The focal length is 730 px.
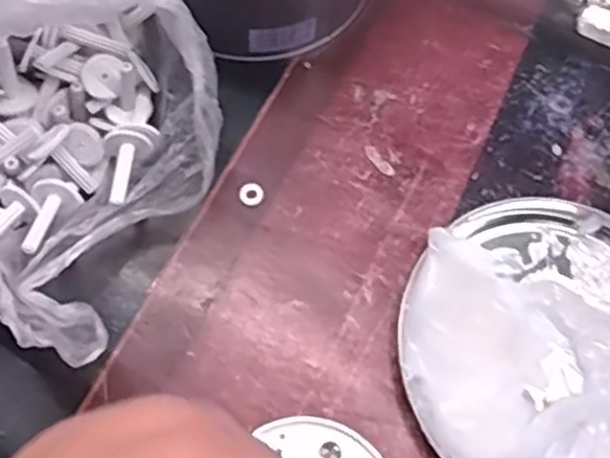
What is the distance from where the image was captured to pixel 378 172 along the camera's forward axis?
1.120 feet

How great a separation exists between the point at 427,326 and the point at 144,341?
4.59 inches

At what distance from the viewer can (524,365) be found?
0.293 m

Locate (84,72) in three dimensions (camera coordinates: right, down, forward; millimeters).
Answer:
(-97, -69, 311)

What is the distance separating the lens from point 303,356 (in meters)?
0.312

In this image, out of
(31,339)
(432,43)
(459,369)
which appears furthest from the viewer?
(432,43)

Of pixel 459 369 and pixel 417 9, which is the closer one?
pixel 459 369

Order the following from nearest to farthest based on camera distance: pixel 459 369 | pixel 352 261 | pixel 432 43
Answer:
pixel 459 369 → pixel 352 261 → pixel 432 43

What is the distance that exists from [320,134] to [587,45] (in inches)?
5.91

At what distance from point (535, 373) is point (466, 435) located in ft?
0.118

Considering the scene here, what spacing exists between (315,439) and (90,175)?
14.9 cm

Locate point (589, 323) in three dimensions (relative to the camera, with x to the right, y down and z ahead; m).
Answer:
(0.121, 0.039, 0.321)

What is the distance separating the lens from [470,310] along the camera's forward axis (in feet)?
0.979

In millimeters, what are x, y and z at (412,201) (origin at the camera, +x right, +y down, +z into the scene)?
(49, -14, 337)

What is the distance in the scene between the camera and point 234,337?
31.3 cm

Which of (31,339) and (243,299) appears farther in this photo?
(243,299)

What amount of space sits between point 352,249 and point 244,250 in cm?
4.8

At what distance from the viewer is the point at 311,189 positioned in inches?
13.28

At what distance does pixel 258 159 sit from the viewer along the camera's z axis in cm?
33.9

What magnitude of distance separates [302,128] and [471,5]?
118mm

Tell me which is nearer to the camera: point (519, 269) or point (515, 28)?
point (519, 269)

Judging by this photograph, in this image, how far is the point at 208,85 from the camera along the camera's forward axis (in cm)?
29.2

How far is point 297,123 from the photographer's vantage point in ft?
1.138
